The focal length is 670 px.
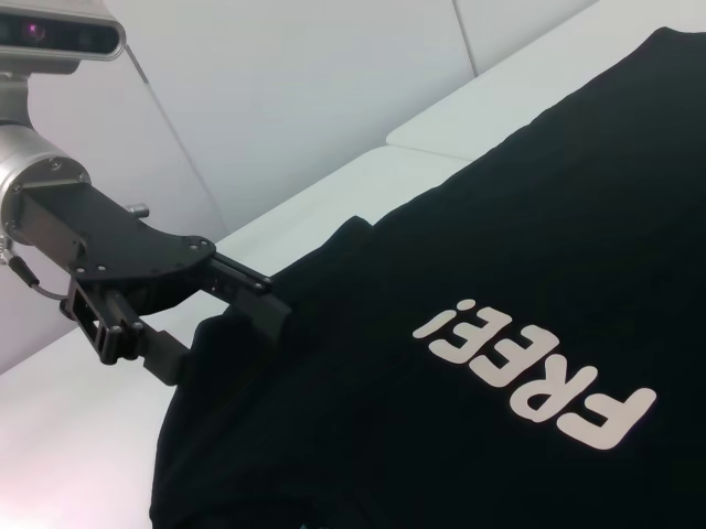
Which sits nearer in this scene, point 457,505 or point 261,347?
point 457,505

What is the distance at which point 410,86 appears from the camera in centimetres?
86.9

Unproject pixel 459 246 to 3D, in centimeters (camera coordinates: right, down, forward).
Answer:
(8.2, -1.7, 54.7)

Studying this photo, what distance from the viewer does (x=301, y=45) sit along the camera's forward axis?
0.787 m

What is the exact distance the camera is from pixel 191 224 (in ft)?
2.555

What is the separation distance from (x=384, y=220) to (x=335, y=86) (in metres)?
0.262

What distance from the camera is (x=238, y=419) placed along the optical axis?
462 mm

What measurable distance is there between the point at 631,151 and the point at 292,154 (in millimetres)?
403

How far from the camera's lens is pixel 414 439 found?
1.270ft

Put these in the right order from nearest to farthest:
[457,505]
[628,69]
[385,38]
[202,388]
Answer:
[457,505], [202,388], [628,69], [385,38]

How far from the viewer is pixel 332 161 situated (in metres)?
0.848

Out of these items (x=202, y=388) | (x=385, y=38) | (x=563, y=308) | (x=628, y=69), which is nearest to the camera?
(x=563, y=308)

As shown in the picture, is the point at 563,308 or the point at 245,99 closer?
the point at 563,308

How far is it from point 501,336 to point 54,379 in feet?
1.407

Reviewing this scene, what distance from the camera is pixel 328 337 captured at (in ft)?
1.658

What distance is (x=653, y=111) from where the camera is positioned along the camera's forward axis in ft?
2.007

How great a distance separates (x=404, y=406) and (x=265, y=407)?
4.16 inches

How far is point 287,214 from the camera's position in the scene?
2.478ft

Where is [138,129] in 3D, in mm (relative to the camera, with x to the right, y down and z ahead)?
(-237, -147, 721)

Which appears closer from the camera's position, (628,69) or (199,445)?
(199,445)

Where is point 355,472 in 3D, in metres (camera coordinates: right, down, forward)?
(-0.002, 0.117, 0.383)

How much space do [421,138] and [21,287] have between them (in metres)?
0.465

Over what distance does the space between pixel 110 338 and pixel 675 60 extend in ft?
2.033
